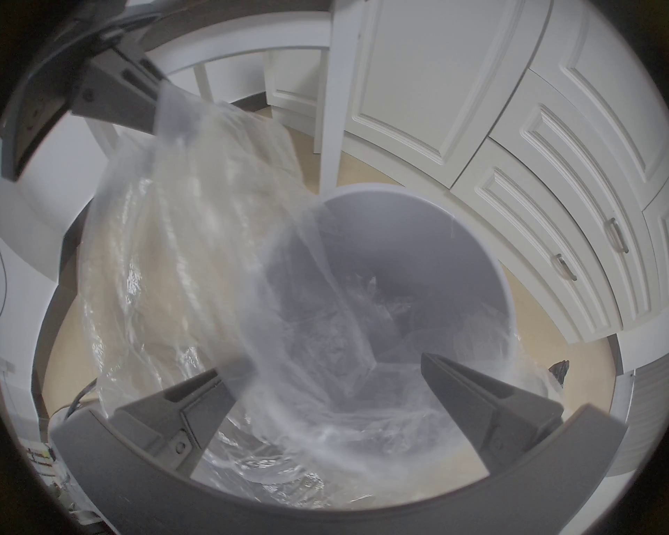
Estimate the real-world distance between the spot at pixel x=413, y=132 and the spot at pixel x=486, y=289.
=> About 0.441 m, straight-line.
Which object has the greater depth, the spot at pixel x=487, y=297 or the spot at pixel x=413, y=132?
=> It's the spot at pixel x=413, y=132.
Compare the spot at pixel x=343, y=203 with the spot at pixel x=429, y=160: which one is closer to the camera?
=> the spot at pixel x=343, y=203
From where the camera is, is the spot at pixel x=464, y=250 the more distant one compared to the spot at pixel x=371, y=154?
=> no
